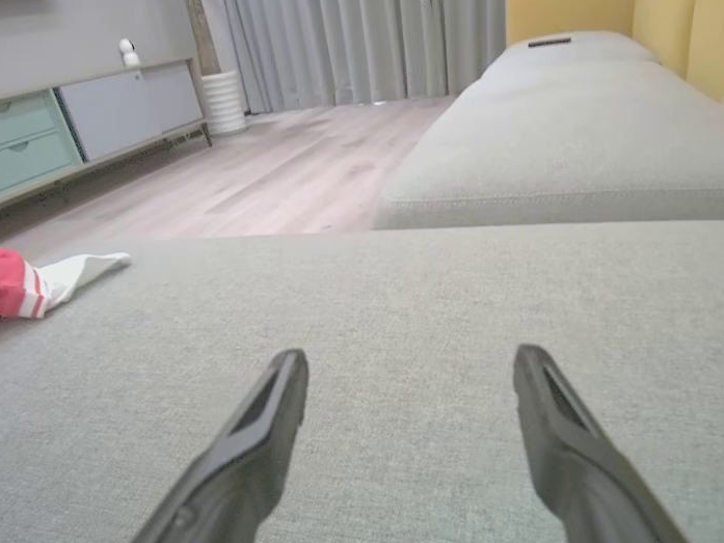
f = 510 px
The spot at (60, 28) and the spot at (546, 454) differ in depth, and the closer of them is the spot at (546, 454).
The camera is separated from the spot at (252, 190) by 2203 millimeters.
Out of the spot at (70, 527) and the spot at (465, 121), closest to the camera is the spot at (70, 527).
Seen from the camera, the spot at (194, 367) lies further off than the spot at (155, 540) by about 242 millimeters.
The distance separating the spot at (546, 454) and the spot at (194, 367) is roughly 261 millimeters.
